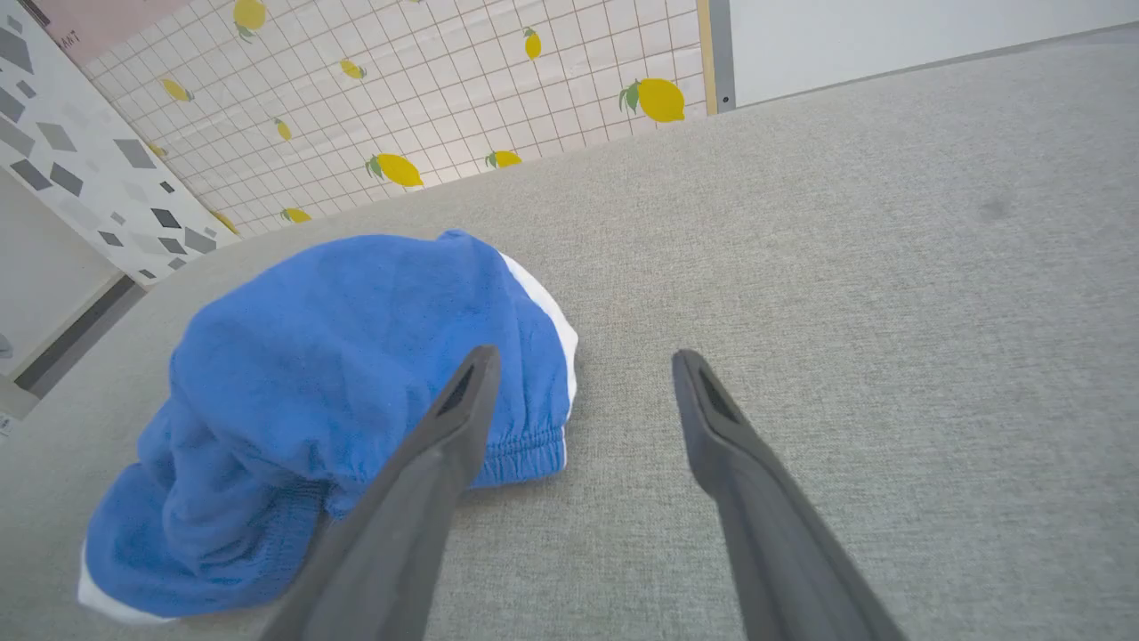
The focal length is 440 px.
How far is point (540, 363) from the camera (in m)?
0.182
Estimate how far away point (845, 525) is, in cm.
14.2
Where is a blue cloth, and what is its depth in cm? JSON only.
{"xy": [314, 361], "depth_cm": 15.6}
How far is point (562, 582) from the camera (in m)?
0.158
